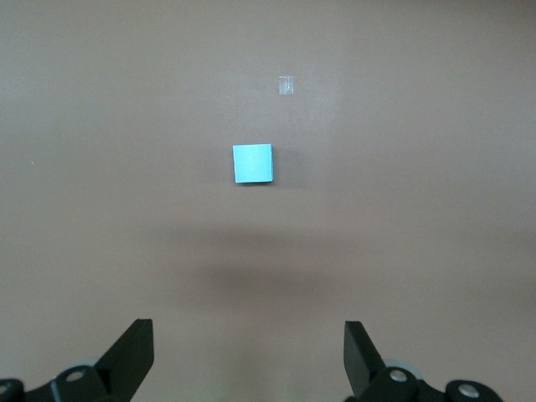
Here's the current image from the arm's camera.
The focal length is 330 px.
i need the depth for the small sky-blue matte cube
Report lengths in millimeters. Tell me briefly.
Somewhere near 533mm.
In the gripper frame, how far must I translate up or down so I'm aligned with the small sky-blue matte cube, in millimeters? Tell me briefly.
Jog 98mm up.
